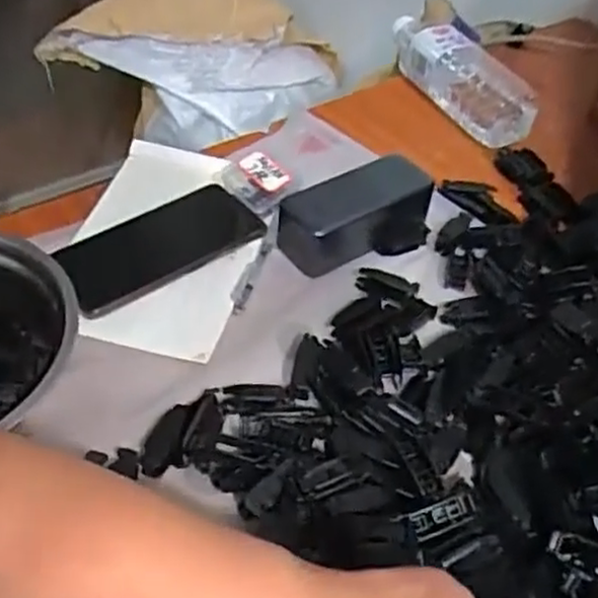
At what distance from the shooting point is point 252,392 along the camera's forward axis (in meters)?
0.48

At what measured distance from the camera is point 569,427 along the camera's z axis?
452 mm

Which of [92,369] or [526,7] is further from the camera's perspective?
[526,7]

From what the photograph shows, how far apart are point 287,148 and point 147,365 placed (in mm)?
270

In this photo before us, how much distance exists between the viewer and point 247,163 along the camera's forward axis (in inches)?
24.13

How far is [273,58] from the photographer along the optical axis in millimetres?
1175

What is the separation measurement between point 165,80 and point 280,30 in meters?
0.21

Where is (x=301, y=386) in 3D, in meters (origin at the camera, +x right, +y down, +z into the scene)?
(0.002, 0.060, 0.490)

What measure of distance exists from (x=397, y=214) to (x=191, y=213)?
6.79 inches

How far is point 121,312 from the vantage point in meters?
0.53

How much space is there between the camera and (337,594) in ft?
0.89

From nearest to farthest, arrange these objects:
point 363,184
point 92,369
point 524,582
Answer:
point 524,582
point 92,369
point 363,184

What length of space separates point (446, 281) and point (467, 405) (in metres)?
0.13

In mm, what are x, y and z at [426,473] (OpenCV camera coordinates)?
(77, 107, 436)

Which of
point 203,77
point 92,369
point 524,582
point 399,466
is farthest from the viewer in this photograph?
point 203,77

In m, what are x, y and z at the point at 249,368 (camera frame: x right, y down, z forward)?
(-0.035, 0.049, 0.500)

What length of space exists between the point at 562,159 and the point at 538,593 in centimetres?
52.1

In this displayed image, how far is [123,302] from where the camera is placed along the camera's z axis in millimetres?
530

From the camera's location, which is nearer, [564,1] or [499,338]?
[499,338]

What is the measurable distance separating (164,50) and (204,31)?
0.246ft

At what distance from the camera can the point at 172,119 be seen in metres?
1.23

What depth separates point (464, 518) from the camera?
41.0cm

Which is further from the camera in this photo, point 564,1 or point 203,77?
point 203,77
